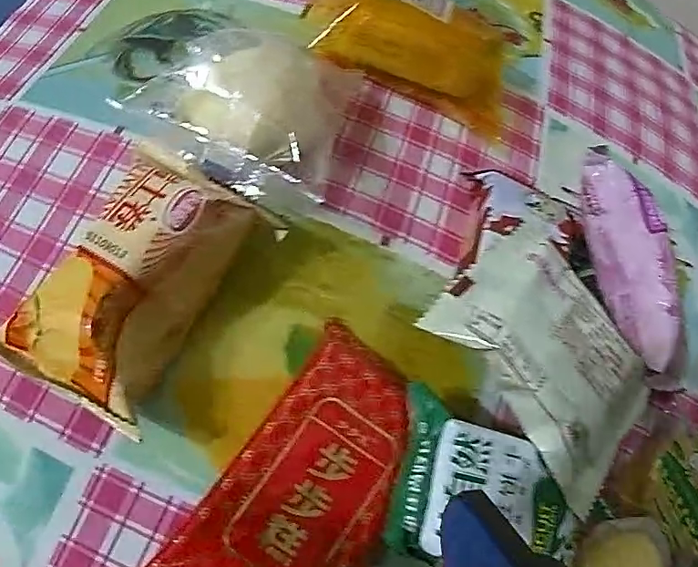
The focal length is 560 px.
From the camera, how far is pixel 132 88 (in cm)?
23.6

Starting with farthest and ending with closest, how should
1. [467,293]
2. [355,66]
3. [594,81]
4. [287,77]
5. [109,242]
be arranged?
1. [594,81]
2. [355,66]
3. [287,77]
4. [467,293]
5. [109,242]

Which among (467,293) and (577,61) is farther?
(577,61)

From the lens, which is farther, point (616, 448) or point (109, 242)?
point (616, 448)

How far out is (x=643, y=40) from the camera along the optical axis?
350 mm

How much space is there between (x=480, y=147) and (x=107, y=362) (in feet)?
0.651

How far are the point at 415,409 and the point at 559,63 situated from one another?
24.4cm

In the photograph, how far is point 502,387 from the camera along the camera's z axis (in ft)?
0.563

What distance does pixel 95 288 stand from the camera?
5.88 inches

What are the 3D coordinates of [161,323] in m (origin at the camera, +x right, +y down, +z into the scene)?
(-0.059, 0.012, 0.169)

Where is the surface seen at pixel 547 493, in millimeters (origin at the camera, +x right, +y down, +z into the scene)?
(67, 64, 164)

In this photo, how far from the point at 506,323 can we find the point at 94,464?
14.0 centimetres

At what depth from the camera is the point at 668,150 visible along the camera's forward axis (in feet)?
0.984

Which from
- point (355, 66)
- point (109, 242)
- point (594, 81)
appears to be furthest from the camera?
point (594, 81)

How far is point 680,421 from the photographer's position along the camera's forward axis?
0.671ft

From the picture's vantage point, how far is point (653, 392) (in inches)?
8.89

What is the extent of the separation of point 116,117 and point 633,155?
0.275 meters

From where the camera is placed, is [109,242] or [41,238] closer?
[109,242]

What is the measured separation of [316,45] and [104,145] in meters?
0.104

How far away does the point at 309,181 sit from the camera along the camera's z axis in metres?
0.185

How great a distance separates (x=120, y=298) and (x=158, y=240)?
0.021 metres

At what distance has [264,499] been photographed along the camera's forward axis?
0.162 metres

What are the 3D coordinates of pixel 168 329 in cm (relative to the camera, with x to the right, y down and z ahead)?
(-5.8, 1.5, 17.3)
